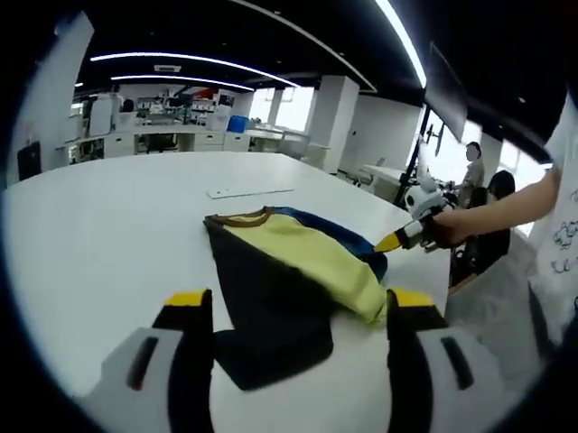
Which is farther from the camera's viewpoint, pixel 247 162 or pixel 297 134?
pixel 297 134

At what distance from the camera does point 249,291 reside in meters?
0.22

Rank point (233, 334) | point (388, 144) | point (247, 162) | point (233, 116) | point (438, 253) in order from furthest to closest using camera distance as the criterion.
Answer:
point (388, 144)
point (233, 116)
point (247, 162)
point (438, 253)
point (233, 334)

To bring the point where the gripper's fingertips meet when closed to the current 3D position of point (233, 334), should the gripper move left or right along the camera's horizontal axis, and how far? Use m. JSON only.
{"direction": "left", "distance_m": 0.068}

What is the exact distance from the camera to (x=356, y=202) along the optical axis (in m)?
0.72

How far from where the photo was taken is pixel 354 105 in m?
4.28

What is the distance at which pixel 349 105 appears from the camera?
13.662 ft

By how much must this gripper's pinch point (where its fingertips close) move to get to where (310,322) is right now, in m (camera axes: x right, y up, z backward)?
(0.018, -0.082, -0.074)

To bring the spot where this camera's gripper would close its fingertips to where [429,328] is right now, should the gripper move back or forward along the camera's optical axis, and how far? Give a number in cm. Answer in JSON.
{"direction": "back", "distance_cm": 6.8}

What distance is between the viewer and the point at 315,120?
441.6 cm

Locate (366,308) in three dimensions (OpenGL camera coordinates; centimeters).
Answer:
(8.8, -12.5, -20.8)

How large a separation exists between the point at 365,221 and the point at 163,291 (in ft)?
1.80

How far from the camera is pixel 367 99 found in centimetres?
447.0

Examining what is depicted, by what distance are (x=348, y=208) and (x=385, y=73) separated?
14.233ft

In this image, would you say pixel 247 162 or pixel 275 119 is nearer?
pixel 247 162

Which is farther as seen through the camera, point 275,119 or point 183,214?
point 275,119

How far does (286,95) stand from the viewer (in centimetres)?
560.2

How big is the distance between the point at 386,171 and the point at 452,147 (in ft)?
8.71

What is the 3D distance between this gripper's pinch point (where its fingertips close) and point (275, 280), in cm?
12.0

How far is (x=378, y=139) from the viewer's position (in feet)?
14.98

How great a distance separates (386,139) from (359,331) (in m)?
5.25

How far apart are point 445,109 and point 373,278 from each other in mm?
978

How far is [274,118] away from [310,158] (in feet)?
10.00

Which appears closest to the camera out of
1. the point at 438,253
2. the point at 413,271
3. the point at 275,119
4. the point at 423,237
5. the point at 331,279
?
the point at 331,279

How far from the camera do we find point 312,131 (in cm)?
452.4

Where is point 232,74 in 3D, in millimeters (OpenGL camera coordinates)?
(-2238, 4733, -5025)

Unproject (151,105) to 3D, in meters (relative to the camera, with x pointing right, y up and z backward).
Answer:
(-4.419, 3.213, -3.758)
